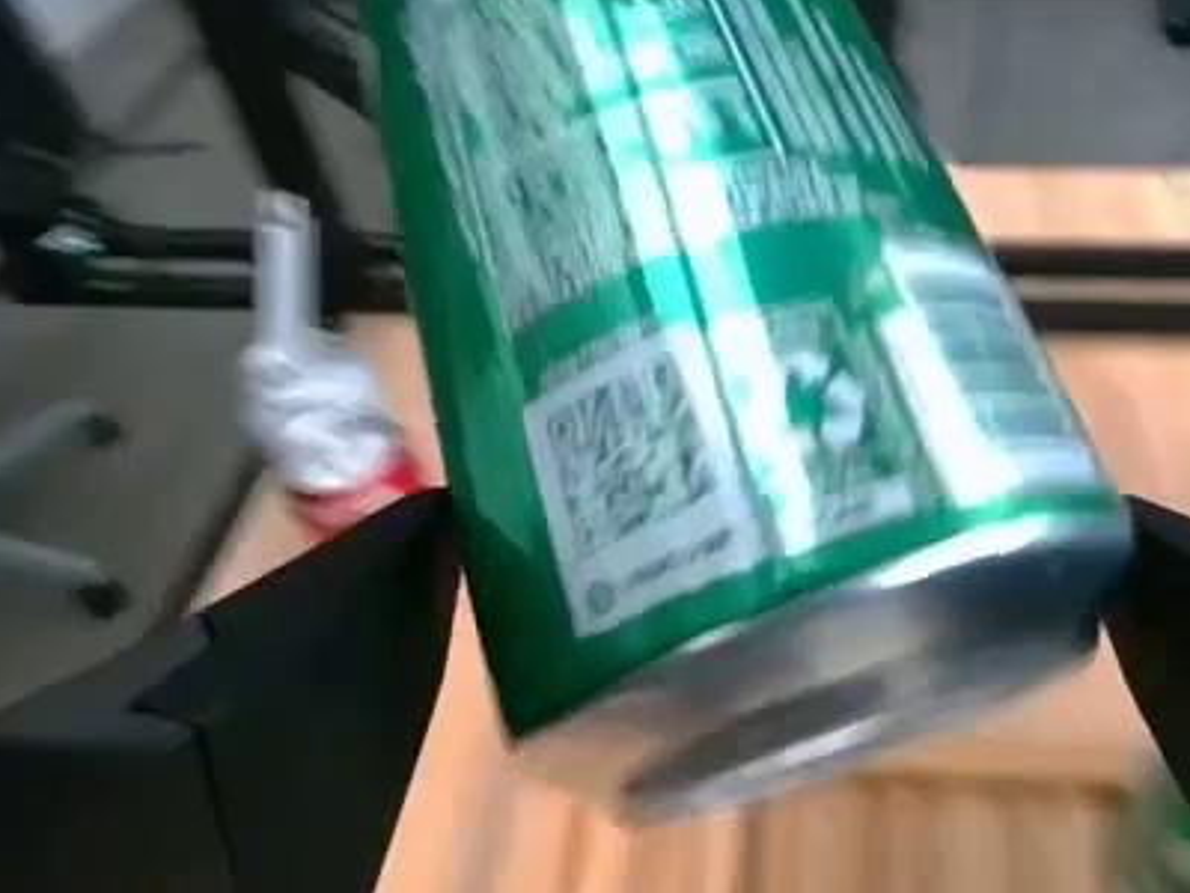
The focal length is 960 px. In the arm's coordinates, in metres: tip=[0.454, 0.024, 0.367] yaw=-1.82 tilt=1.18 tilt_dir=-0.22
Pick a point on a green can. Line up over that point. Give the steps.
Green can: pixel (798, 543)
Spot straight below the gripper: (802, 524)
Offset right in the picture ≈ -0.002 m
Offset up in the picture ≈ -0.021 m
Picture right, in the arm's axes = (cos(yaw), sin(yaw)) = (cos(-1.82), sin(-1.82)) = (-0.247, -0.969)
Picture up, in the arm's axes = (-sin(yaw), cos(yaw)) = (0.969, -0.247)
Move = offset right × picture right + offset up × picture up = -0.002 × (-0.247, -0.969) + (-0.021) × (0.969, -0.247) = (-0.020, 0.007) m
Goal = tip + move = (0.454, 0.024) + (-0.020, 0.007) = (0.434, 0.031) m
Distance to move = √((-0.020)² + 0.007²) = 0.021 m
Lined up before the move (within 0.02 m)? 0.021 ≥ 0.02, so no
